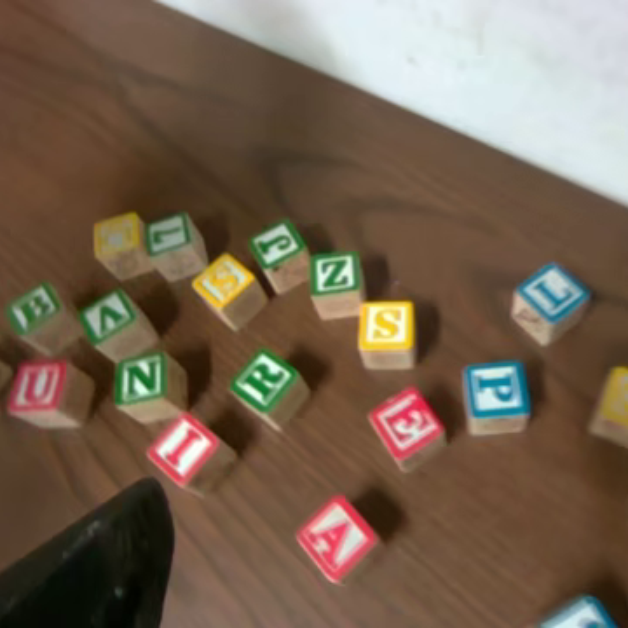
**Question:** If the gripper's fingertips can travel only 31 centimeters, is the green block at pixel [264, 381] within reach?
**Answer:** yes

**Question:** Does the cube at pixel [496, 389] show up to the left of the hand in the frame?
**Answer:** no

